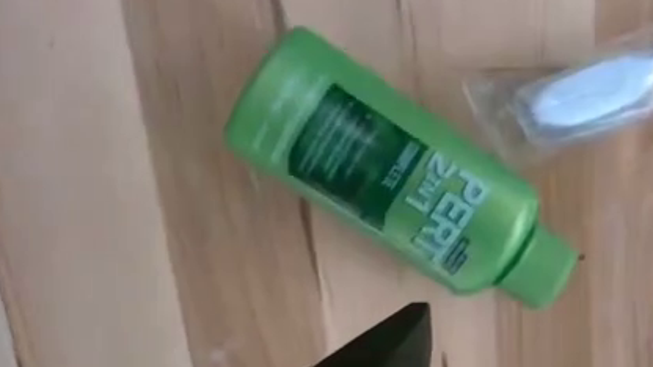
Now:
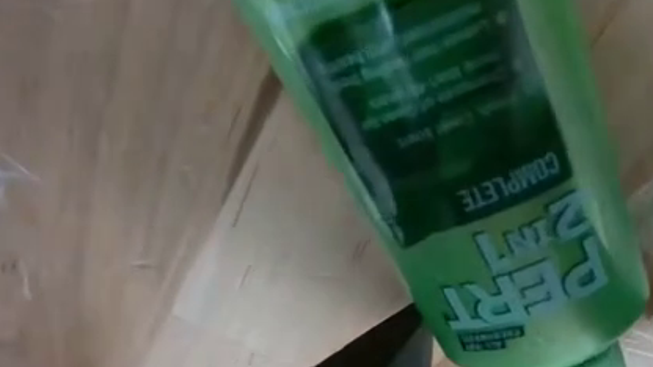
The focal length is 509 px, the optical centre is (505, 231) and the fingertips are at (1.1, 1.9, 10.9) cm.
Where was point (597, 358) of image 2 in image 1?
[533, 227]
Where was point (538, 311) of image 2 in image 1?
[463, 222]
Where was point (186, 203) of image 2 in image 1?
[300, 288]
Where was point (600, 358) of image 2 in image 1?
[535, 225]
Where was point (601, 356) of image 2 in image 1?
[535, 224]
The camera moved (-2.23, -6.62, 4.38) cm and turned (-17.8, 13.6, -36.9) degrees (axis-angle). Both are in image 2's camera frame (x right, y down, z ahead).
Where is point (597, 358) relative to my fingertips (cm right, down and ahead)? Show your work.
Same point in image 1: (533, 227)
Lens distortion: small
Corrected for the turn = (533, 227) rotated by (17.8, -13.6, 36.9) degrees = (466, 52)
Disparity in y = 52 - 358 = -306 px
Pixels from centre = 52 - 231 = -179 px
Depth = (focal length * move down - pixels from centre * move ahead) / disparity = (509 * (-6.62) - (-179) * 4.38) / (-306) = (-3369.58 - (-784.02)) / (-306) = -2585.56 / (-306) = 8.4 cm
Right of the camera = (x - centre x) * depth / focal length = (597 - 505) * 8.4 / 509 = 1.5 cm
Down from the camera = (y - centre y) * depth / focal length = (358 - 231) * 8.4 / 509 = 2.1 cm
From the fingertips = (right, down, depth) - fingertips = (1.5, 2.1, 8.4) - (1.1, 1.9, 10.9) = (0.4, 0.2, -2.5) cm
Between the fingers? yes
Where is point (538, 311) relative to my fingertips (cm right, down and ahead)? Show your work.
Same point in image 1: (463, 222)
Lens distortion: small
Corrected for the turn = (463, 222) rotated by (17.8, -13.6, 36.9) degrees = (407, -4)
Disparity in y = -4 - 311 = -315 px
Pixels from centre = -4 - 231 = -235 px
Depth = (focal length * move down - pixels from centre * move ahead) / disparity = (509 * (-6.62) - (-235) * 4.38) / (-315) = (-3369.58 - (-1029.3)) / (-315) = -2340.28 / (-315) = 7.4 cm
Right of the camera = (x - centre x) * depth / focal length = (538 - 505) * 7.4 / 509 = 0.5 cm
Down from the camera = (y - centre y) * depth / focal length = (311 - 231) * 7.4 / 509 = 1.2 cm
From the fingertips = (right, down, depth) - fingertips = (0.5, 1.2, 7.4) - (1.1, 1.9, 10.9) = (-0.6, -0.7, -3.5) cm
Between the fingers? no
